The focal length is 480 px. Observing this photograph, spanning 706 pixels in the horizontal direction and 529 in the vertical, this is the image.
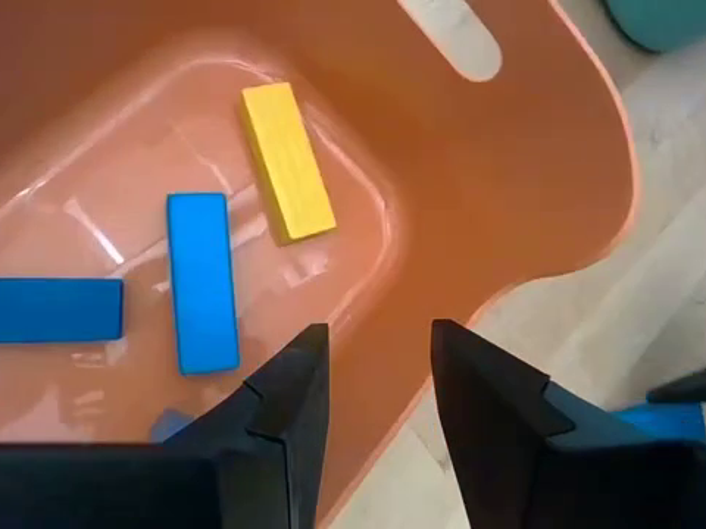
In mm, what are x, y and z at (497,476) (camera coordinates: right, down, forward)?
(23, 33, 75)

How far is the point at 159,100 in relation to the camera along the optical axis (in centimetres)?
20.9

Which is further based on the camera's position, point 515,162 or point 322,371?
point 515,162

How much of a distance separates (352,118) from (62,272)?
14.6 cm

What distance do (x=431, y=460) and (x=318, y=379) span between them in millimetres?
189

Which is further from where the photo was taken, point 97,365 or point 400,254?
point 400,254

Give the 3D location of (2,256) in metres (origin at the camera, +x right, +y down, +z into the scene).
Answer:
(-0.138, -0.003, 0.180)

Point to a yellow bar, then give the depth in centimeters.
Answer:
[287, 159], 21.8 centimeters

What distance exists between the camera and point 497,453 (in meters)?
0.074

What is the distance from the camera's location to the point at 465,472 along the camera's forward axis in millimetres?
88

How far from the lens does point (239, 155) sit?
22.2 centimetres

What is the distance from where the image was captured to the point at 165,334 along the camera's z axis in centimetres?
20.0

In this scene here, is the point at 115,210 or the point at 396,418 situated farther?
the point at 115,210

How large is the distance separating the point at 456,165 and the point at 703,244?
0.815 ft

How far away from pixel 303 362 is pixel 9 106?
15.4 centimetres

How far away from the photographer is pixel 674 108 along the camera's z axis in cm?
35.1

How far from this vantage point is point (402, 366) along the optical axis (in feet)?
0.595

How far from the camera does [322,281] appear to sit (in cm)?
23.2
